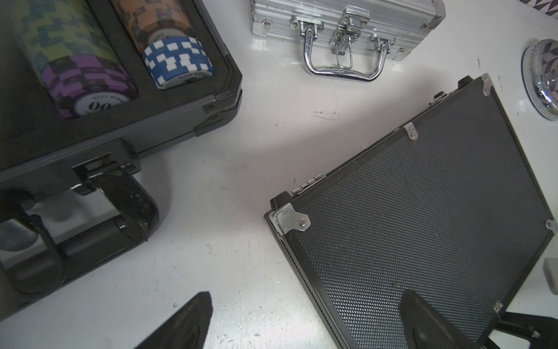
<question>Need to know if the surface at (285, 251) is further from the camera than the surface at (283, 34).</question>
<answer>No</answer>
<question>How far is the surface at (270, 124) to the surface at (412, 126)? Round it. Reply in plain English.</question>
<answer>The real-world distance between the surface at (270, 124) and the surface at (412, 126) is approximately 14 centimetres.</answer>
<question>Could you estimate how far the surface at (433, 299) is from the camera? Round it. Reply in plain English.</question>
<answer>The distance from the camera to the surface at (433, 299) is 17 centimetres.</answer>
